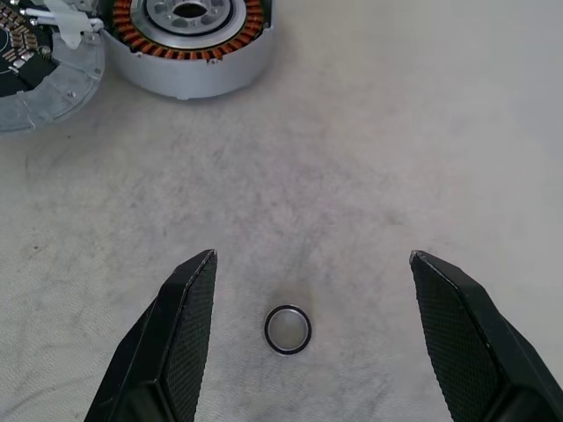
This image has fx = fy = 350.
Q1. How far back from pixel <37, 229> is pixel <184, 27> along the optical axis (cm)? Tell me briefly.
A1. I'd say 2.5 centimetres.

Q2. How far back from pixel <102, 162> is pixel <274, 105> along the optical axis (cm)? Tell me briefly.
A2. I'd say 2.7 centimetres.

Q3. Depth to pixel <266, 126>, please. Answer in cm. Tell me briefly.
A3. That's 19.8 centimetres.

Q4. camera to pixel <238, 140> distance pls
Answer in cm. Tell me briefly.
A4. Around 19.3 centimetres.

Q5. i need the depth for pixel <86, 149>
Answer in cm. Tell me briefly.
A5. Around 18.0 centimetres.

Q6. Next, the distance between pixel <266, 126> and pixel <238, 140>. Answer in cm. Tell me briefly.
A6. Estimated: 1.8 centimetres.

